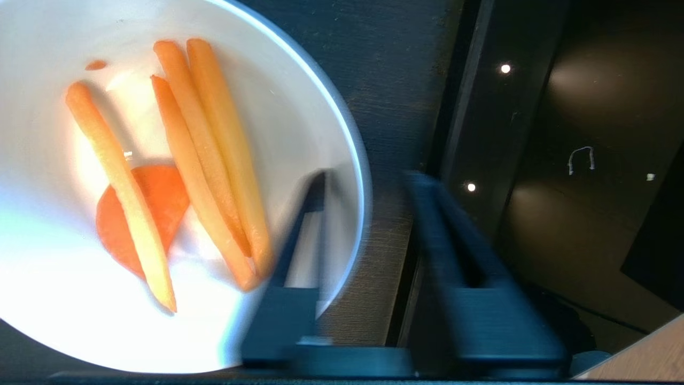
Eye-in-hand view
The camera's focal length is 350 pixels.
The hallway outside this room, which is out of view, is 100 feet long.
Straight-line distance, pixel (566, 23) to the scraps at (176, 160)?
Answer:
6 inches
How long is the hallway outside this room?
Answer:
The hallway is 100 feet long.
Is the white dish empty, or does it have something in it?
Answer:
It has a few orange pieces in it.
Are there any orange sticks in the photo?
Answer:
Yes, there are.
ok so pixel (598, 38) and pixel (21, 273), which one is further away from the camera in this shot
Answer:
pixel (598, 38)
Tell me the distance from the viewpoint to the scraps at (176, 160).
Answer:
5 inches
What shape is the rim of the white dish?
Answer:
Round and curved.
